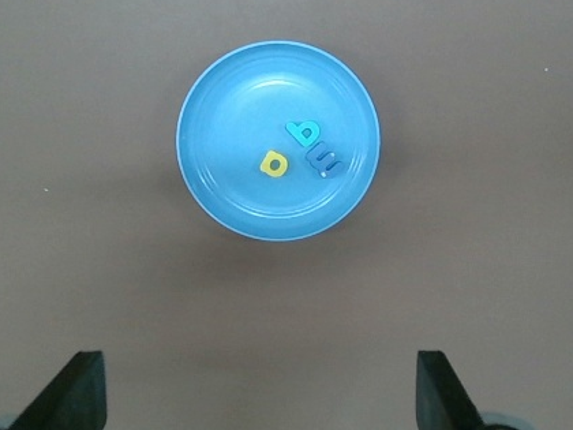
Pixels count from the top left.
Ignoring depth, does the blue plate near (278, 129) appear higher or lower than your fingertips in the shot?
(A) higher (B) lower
A

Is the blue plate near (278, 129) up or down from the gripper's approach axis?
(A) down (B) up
B

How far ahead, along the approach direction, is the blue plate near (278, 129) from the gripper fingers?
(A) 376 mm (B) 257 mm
A

